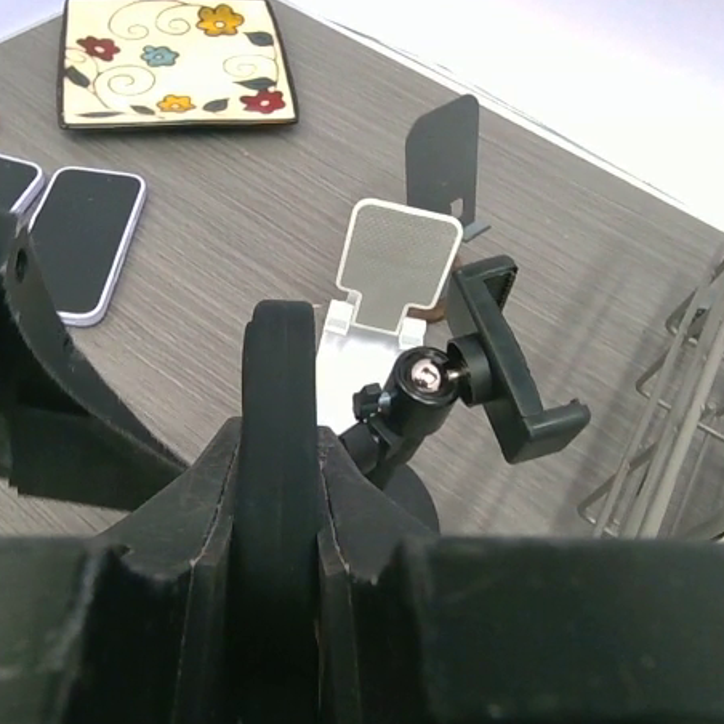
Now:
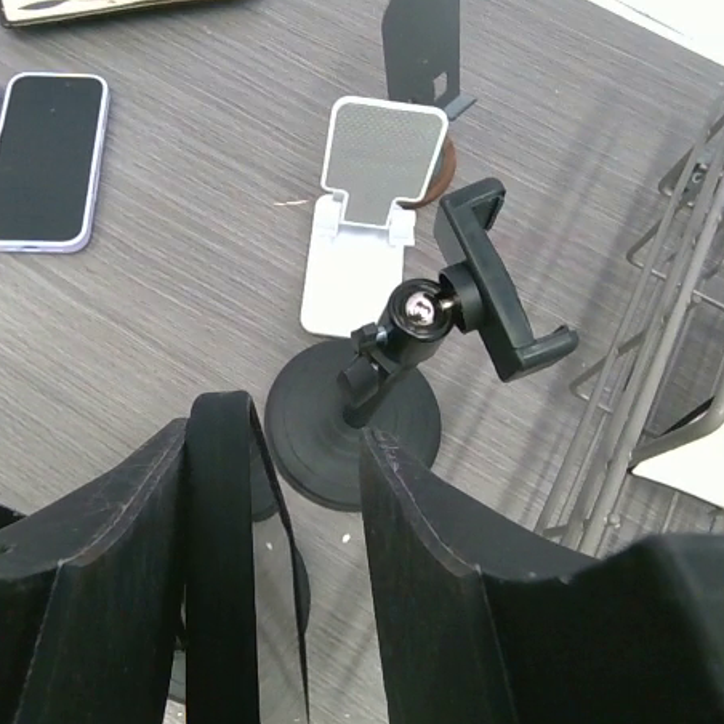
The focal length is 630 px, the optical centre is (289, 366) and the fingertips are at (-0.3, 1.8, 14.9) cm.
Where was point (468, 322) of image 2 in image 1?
[475, 393]
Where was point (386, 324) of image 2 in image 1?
[391, 389]
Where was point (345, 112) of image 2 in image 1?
[364, 213]
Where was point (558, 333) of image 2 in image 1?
[569, 407]
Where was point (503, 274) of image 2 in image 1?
[514, 346]
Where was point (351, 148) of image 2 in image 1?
[368, 248]
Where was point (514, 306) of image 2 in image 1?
[525, 377]
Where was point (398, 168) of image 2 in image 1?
[411, 273]
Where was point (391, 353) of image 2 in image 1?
[393, 424]
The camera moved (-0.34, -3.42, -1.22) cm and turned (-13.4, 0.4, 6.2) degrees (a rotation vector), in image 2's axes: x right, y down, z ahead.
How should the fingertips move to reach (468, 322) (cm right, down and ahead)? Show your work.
In image 1: (475, 393)
Lens distortion: small
Without the rotation = (475, 393) rotated by (13.4, -0.4, -6.2) degrees = (468, 224)
Shift in y = 224 − 322 = -98 px
Pixels from centre = 224 − 366 = -142 px
Depth = (focal length × move down − pixels from centre × move ahead) ÷ shift = (630 × (-3.42) − (-142) × (-1.22)) ÷ (-98) = (-2154.6 − 173.24) ÷ (-98) = -2327.84 ÷ (-98) = 23.8 cm
Right of the camera = (x − centre x) × depth ÷ focal length = (468 − 289) × 23.8 ÷ 630 = 6.8 cm
Down from the camera = (y − centre y) × depth ÷ focal length = (322 − 366) × 23.8 ÷ 630 = -1.7 cm
Offset = (right, down, depth) − fingertips = (6.8, -1.7, 23.8) − (-0.3, 1.8, 14.9) = (7.1, -3.5, 8.9) cm
Between the fingers? no
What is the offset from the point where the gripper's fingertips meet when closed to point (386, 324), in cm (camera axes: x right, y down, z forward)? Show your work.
In image 1: (391, 389)
Lens distortion: small
Without the rotation = (391, 389) rotated by (13.4, -0.4, -6.2) degrees = (382, 229)
Shift in y = 229 − 324 = -95 px
Pixels from centre = 229 − 366 = -137 px
Depth = (focal length × move down − pixels from centre × move ahead) ÷ shift = (630 × (-3.42) − (-137) × (-1.22)) ÷ (-95) = (-2154.6 − 167.14) ÷ (-95) = -2321.74 ÷ (-95) = 24.4 cm
Right of the camera = (x − centre x) × depth ÷ focal length = (386 − 289) × 24.4 ÷ 630 = 3.8 cm
Down from the camera = (y − centre y) × depth ÷ focal length = (324 − 366) × 24.4 ÷ 630 = -1.6 cm
Offset = (right, down, depth) − fingertips = (3.8, -1.6, 24.4) − (-0.3, 1.8, 14.9) = (4.1, -3.4, 9.5) cm
Between the fingers? no
